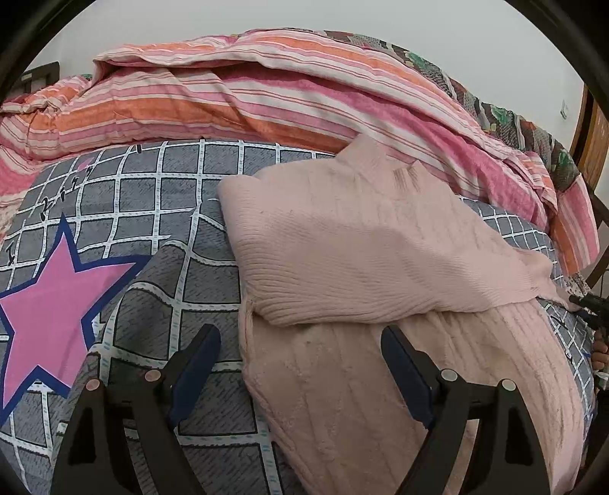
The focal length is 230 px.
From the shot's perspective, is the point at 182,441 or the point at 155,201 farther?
the point at 155,201

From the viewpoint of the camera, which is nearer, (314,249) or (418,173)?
(314,249)

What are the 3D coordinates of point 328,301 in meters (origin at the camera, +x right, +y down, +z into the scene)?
(0.014, 0.020, 0.123)

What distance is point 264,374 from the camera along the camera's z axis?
9.8 centimetres

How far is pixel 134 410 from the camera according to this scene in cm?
4.8

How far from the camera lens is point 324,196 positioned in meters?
0.210

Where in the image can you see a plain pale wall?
(418, 23)

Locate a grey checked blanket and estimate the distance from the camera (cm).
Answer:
[160, 236], 16.1 cm

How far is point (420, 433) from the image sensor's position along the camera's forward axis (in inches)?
3.32

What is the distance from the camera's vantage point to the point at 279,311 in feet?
0.388

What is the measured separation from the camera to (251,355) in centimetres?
10.5

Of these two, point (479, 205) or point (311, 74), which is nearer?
point (311, 74)

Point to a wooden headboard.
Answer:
(593, 144)

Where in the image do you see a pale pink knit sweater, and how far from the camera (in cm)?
(365, 266), 15.9 cm

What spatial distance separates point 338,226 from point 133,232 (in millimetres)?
170

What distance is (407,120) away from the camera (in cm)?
25.6

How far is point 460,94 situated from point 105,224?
66.4cm

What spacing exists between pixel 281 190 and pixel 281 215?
3.7 centimetres

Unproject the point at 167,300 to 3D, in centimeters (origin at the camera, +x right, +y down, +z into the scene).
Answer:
(-7.2, 2.0, 11.1)

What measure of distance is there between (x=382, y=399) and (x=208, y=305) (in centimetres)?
10.8

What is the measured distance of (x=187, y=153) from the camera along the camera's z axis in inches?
7.52
